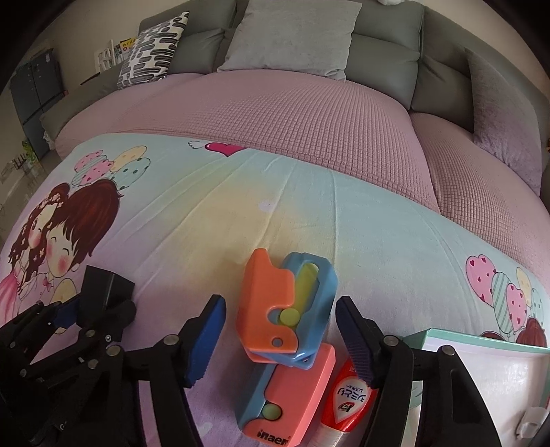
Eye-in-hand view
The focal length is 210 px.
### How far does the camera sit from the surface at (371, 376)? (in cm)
6.3

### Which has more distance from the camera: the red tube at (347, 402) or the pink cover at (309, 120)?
pink cover

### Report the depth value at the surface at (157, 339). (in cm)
11.9

